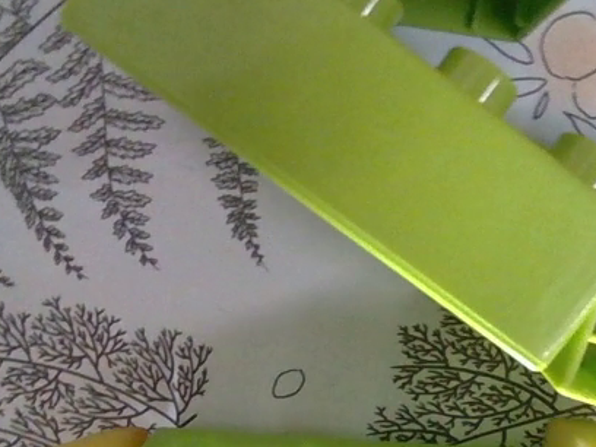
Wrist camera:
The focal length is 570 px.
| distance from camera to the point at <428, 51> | 8.7 cm |
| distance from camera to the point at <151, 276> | 9.6 cm |
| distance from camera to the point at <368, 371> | 9.2 cm |
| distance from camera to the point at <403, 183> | 5.8 cm |
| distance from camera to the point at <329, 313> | 9.2 cm |
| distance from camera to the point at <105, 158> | 9.5 cm |
